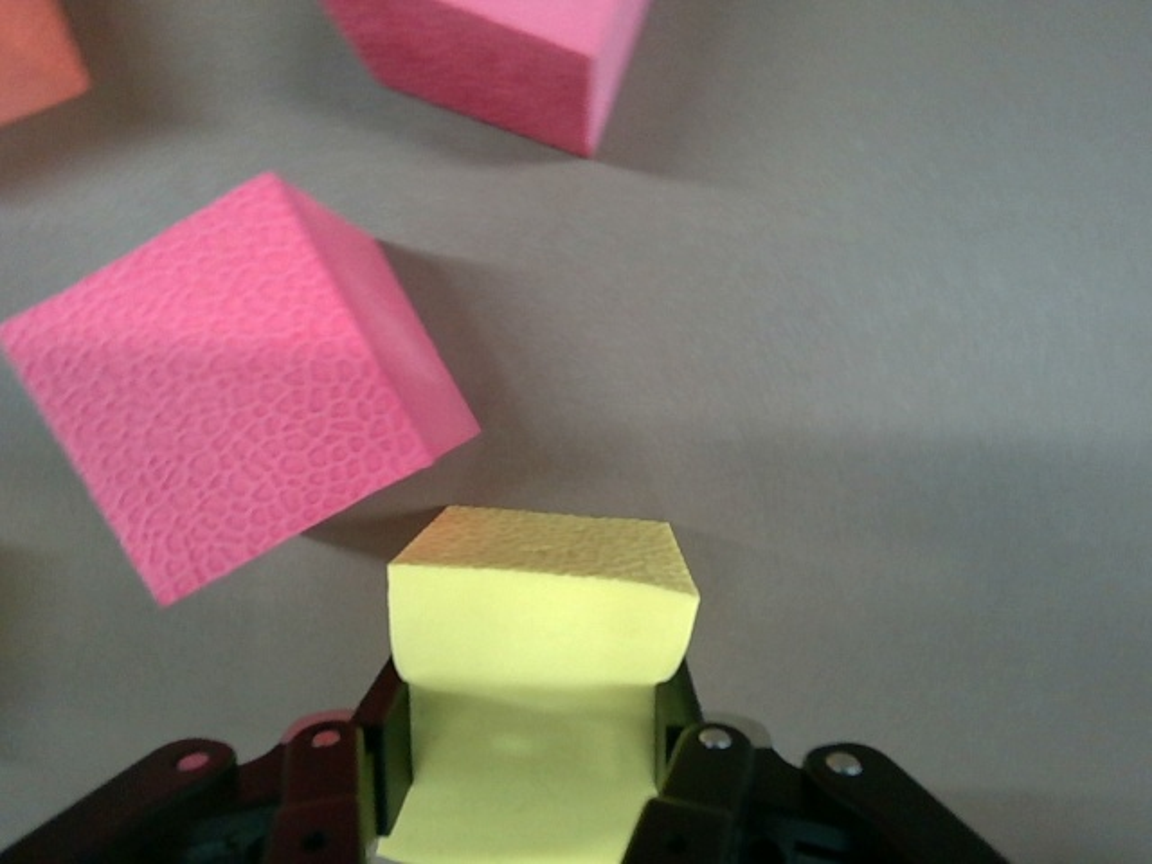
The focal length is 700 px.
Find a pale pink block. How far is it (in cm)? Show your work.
Location: (242, 378)
Edge pixels: (157, 239), (319, 521)
Apparent size = √((319 - 157)² + (521 - 239)²) = 325 px
Actual size ≈ 5.8 cm
Depth = focal length · actual size / apparent size = 700 · 5.8 / 325 = 12.5 cm
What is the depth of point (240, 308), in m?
0.12
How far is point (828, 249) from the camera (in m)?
0.18
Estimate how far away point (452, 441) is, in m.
0.15
